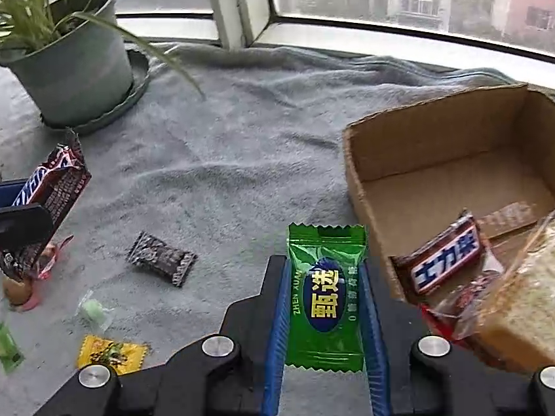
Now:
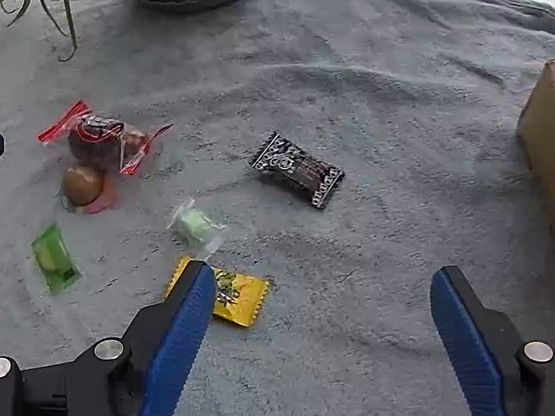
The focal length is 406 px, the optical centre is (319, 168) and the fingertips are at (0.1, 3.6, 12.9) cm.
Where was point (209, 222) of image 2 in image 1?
[102, 307]
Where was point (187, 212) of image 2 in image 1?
[86, 302]
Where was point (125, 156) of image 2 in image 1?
[41, 265]
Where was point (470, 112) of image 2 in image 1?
[304, 182]
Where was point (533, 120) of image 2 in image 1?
[349, 181]
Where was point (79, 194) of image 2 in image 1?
[16, 297]
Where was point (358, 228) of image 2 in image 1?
[207, 298]
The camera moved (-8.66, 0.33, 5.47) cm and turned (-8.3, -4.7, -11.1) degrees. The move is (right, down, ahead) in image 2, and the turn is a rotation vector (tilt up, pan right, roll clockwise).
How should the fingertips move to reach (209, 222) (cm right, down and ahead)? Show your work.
Same point in image 1: (102, 307)
Lens distortion: too large to triangulate
Depth by eye ≈ 21.2 cm
Right of the camera ≈ -5.9 cm
Down from the camera ≈ 2.9 cm
From the fingertips = (right, down, depth) − fingertips = (-5.9, 2.9, 21.2) − (0.1, 3.6, 12.9) = (-6.0, -0.7, 8.3) cm
Would the fingertips close on that exact spot? no
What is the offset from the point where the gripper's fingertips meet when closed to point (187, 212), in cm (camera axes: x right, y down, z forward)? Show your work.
Same point in image 1: (86, 302)
Lens distortion: too large to triangulate
Depth by eye ≈ 21.2 cm
Right of the camera ≈ -7.2 cm
Down from the camera ≈ 2.4 cm
From the fingertips = (right, down, depth) − fingertips = (-7.2, 2.4, 21.2) − (0.1, 3.6, 12.9) = (-7.3, -1.2, 8.3) cm
Would the fingertips close on that exact spot? no
